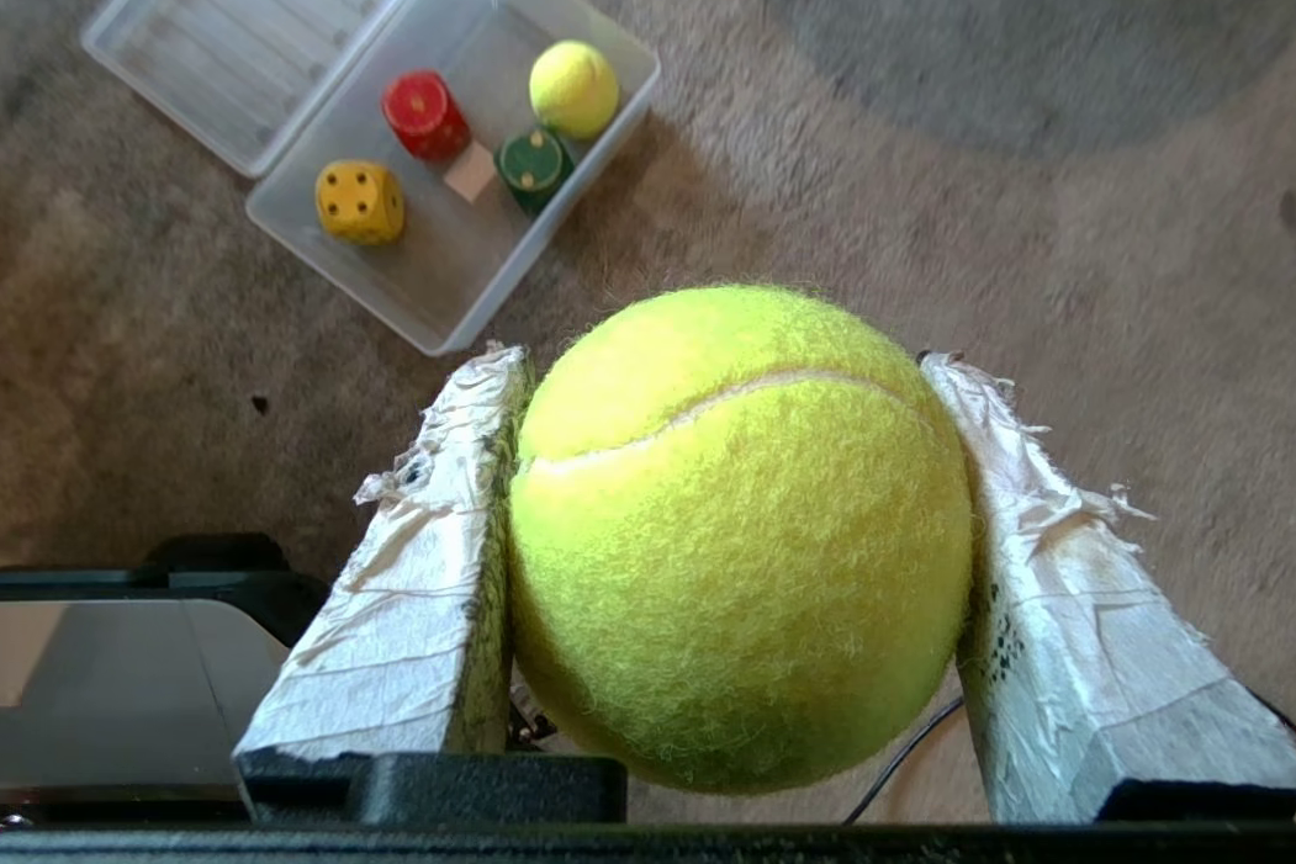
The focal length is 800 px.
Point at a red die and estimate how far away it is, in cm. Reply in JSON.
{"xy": [421, 110], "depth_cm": 58.9}
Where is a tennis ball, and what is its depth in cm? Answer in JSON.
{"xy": [574, 89], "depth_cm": 57.8}
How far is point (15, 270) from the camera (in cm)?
64.9
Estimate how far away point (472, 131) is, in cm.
63.6
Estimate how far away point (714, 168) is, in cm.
63.4
